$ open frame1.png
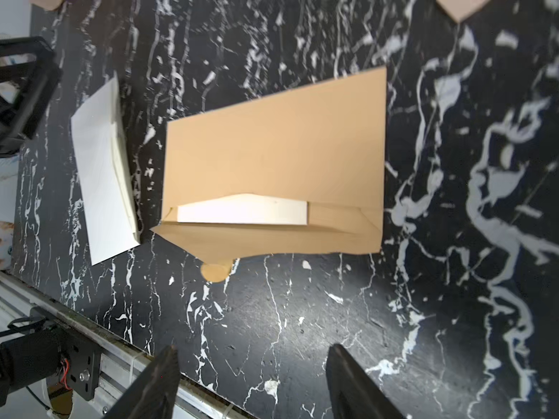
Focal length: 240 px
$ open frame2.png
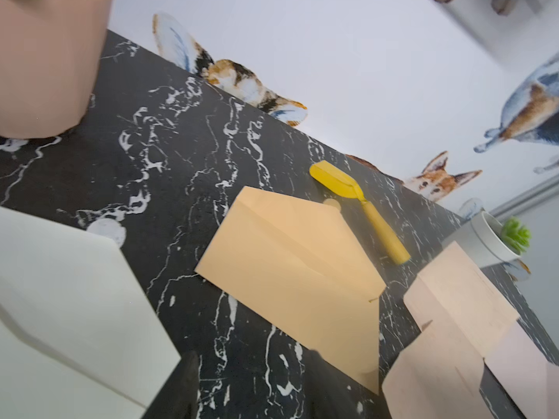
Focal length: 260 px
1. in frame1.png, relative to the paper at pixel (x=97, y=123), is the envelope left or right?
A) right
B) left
A) right
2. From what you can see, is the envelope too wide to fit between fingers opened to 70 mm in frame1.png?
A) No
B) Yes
B) Yes
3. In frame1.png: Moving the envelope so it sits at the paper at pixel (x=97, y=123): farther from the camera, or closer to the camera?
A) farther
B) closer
A) farther
